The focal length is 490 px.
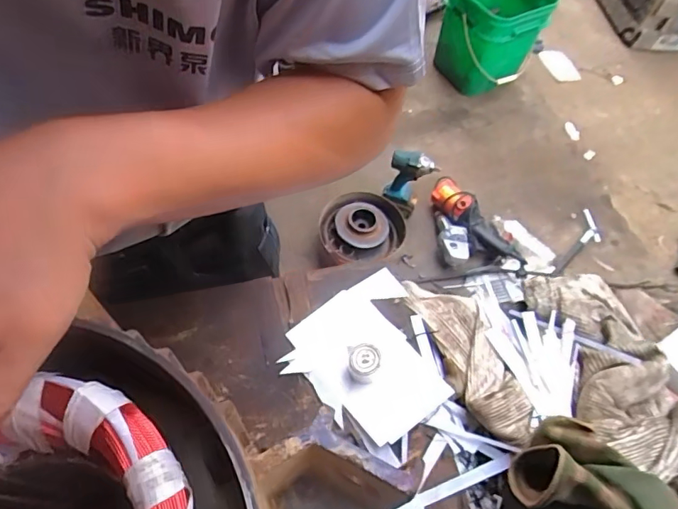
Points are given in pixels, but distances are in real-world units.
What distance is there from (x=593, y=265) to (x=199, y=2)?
5.201ft

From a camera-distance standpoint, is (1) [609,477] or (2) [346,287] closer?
(1) [609,477]

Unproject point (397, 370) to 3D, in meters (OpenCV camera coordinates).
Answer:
(0.059, 0.116, 0.496)

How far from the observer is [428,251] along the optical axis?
5.187 feet

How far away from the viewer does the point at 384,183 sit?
164.3 cm

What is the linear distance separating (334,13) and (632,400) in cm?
41.2

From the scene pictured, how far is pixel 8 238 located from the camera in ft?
0.625

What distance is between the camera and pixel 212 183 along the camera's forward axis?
0.267 metres

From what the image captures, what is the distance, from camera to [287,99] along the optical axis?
0.289m

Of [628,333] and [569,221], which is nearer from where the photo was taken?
[628,333]

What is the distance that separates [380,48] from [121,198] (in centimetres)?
17.3

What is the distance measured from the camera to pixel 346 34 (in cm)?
29.0

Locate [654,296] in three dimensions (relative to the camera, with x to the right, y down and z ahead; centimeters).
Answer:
(94.6, 12.7, 151.3)

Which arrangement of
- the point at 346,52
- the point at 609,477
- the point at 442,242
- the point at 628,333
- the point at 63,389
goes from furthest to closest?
the point at 442,242, the point at 628,333, the point at 609,477, the point at 346,52, the point at 63,389

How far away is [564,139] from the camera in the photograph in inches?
77.58

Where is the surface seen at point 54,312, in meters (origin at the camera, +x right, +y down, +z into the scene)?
(-0.116, 0.024, 0.198)

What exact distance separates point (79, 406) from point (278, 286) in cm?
34.0

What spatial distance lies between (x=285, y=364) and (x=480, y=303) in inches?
8.82

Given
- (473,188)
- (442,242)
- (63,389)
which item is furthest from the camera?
(473,188)

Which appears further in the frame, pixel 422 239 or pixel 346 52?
pixel 422 239

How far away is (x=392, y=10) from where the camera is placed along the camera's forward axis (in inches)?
11.37

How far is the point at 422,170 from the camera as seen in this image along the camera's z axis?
58.66 inches

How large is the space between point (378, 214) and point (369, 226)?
0.164 feet
